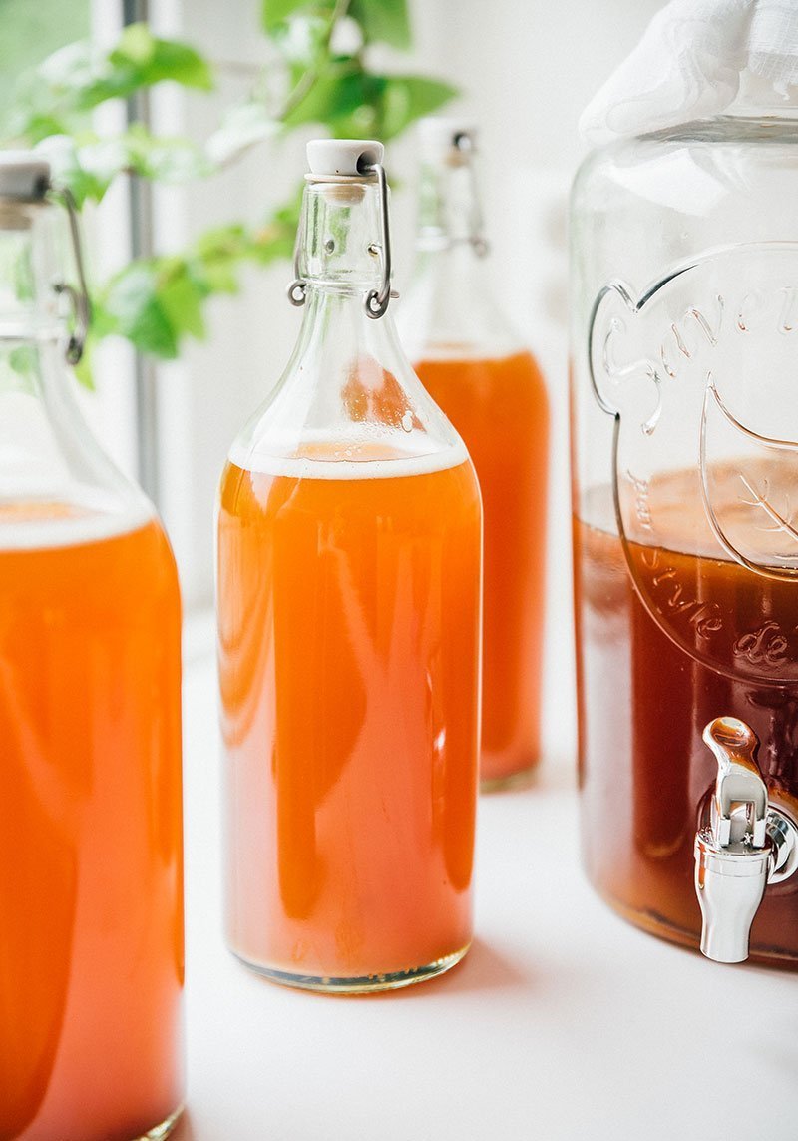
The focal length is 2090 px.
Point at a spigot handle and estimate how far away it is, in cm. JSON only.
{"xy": [732, 845], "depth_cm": 78.2}
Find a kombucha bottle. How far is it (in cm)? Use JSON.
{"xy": [349, 631], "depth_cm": 78.7}
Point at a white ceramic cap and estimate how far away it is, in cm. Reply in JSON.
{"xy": [343, 156], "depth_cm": 75.9}
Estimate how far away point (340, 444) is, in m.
0.794
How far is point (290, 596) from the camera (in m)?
0.787
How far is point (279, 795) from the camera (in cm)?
80.8
